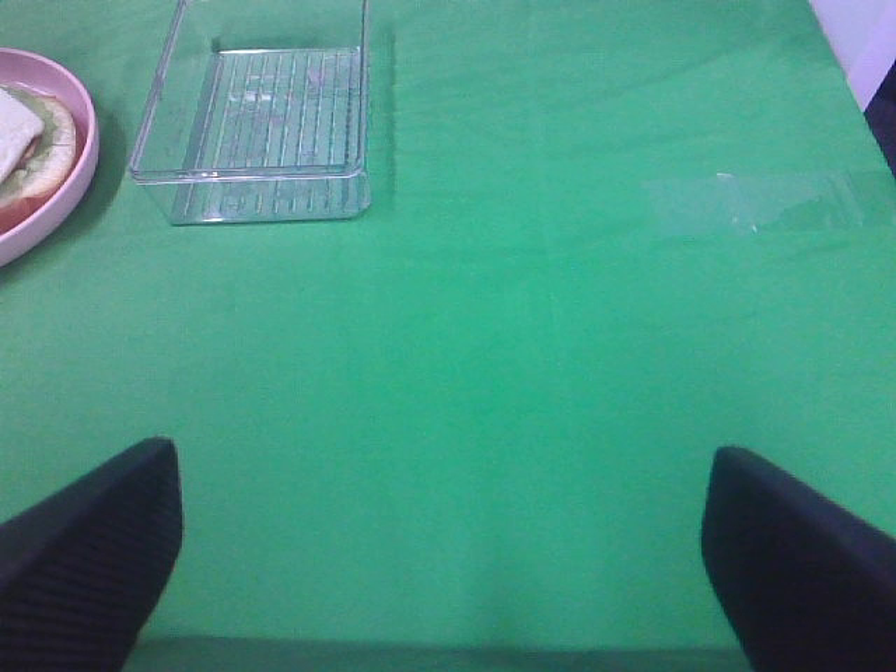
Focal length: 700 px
How far vertically does the cheese seen at (x=20, y=125) sit from the gripper's forward line, in the gripper's own frame?
A) down: 2.3 cm B) up: 2.3 cm
B
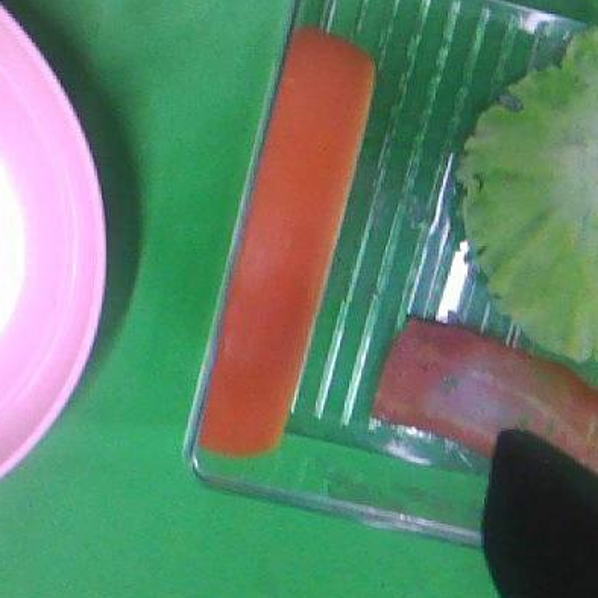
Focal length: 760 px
How far vertically does the slice seen at (x=307, y=164) sit from the gripper's forward line, in the gripper's own frame?
A) up: 4.1 cm B) down: 4.1 cm
A
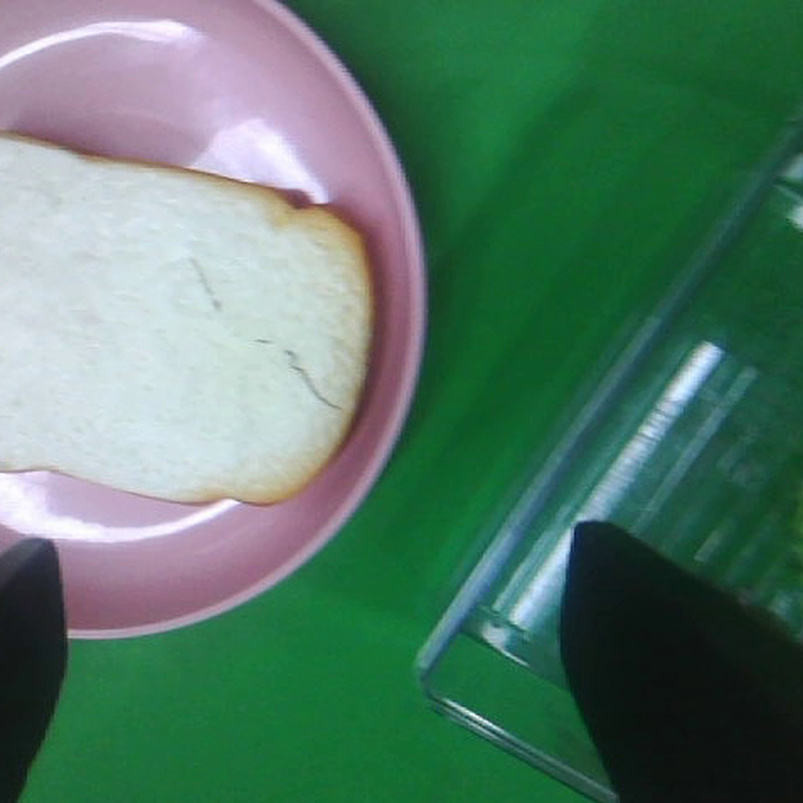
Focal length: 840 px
How far vertically does the round pink plate seen at (x=224, y=88) sit from the gripper's forward line, in the gripper's own frame?
A) down: 6.2 cm B) up: 6.2 cm
B
